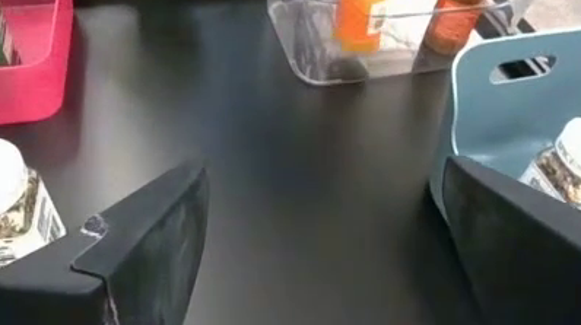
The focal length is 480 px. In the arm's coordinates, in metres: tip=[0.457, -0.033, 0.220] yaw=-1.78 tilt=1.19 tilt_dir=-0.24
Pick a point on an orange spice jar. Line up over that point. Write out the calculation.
Orange spice jar: pixel (361, 9)
Going straight down, the gripper lands: below the picture
Gap right in the picture ≈ 0.058 m
Gap up in the picture ≈ 0.288 m
Picture right, in the arm's axes = (cos(yaw), sin(yaw)) = (cos(-1.78), sin(-1.78)) = (-0.208, -0.978)
Picture up, in the arm's axes = (-sin(yaw), cos(yaw)) = (0.978, -0.208)
Move = gap right · picture right + gap up · picture up = 0.058 · (-0.208, -0.978) + 0.288 · (0.978, -0.208) = (0.270, -0.117) m
Target = tip + move = (0.457, -0.033) + (0.270, -0.117) = (0.727, -0.150) m
Length of the move = √(0.270² + (-0.117)²) = 0.294 m
Lined up before the move (within 0.02 m)? 0.294 ≥ 0.02, so no
